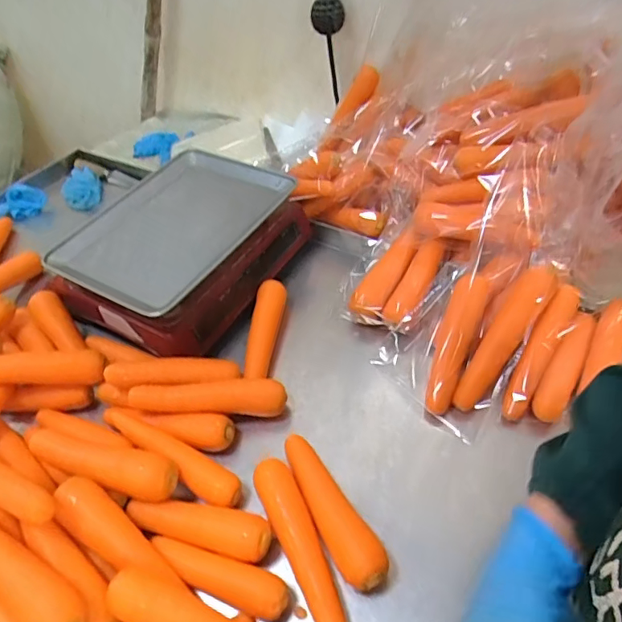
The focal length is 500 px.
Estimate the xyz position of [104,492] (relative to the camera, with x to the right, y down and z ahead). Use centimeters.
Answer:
(-21.6, 19.0, 52.0)

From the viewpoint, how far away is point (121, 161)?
3.369 feet

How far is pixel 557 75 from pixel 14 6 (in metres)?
1.37

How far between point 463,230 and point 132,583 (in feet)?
1.79

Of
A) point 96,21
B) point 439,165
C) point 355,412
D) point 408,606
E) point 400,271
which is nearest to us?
point 408,606

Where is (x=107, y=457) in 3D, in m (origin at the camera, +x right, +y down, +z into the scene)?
(-0.217, 0.156, 0.528)

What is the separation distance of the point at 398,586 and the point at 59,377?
0.46 m

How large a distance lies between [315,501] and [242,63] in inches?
35.19

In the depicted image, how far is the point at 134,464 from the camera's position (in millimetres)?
522

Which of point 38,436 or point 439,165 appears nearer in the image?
point 38,436

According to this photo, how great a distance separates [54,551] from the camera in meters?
0.47

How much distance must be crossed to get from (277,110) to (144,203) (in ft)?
1.36

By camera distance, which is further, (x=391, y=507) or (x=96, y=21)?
(x=96, y=21)

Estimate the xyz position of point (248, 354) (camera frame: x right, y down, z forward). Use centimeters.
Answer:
(-8.5, 6.0, 67.5)

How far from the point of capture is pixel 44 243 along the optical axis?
1006 millimetres

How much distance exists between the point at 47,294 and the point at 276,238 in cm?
34.3

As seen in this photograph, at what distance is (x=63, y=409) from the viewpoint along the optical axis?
644 millimetres

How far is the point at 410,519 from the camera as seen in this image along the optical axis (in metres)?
0.52

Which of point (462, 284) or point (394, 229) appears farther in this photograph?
point (394, 229)

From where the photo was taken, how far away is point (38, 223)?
1.01m

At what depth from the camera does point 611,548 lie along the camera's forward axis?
0.27 metres

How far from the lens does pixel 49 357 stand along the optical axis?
0.61 m

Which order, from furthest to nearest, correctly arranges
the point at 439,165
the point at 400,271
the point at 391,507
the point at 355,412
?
1. the point at 439,165
2. the point at 400,271
3. the point at 355,412
4. the point at 391,507
